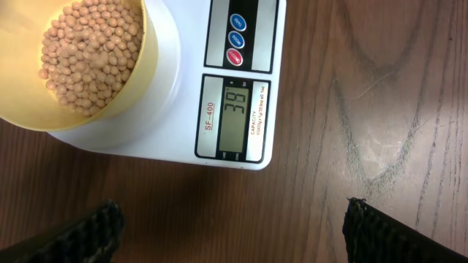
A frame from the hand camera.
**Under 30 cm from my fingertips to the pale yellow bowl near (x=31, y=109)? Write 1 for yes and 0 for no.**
1

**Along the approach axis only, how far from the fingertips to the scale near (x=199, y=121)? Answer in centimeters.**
10.8 cm

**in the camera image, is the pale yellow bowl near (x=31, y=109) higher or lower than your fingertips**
higher

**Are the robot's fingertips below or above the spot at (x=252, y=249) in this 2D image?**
above

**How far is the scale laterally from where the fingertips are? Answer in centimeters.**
left 2.9 cm

